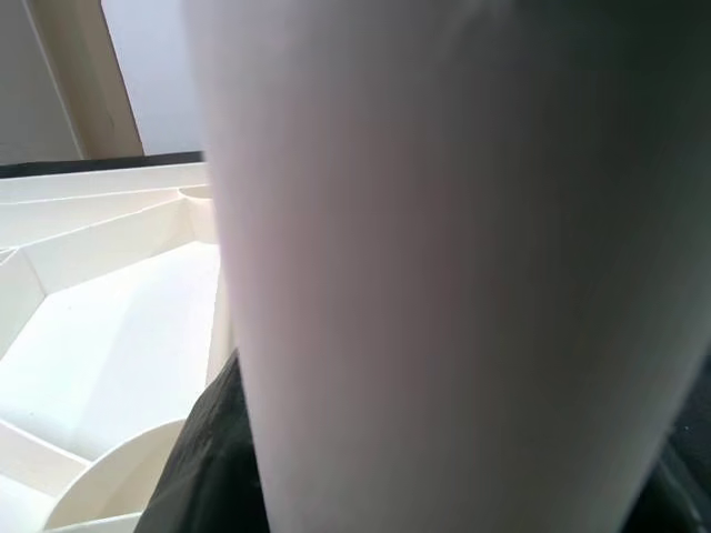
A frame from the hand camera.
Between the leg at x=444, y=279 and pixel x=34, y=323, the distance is 10.7 in.
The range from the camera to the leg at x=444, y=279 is 1.9 in.
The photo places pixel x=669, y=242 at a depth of 2.0 in.
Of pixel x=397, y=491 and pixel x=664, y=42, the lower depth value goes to pixel x=664, y=42.
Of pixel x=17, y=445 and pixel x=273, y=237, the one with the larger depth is pixel x=17, y=445.
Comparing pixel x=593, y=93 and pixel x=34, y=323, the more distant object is pixel x=34, y=323.
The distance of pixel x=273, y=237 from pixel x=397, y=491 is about 1.5 in.
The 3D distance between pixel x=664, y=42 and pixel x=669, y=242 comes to 0.9 in.
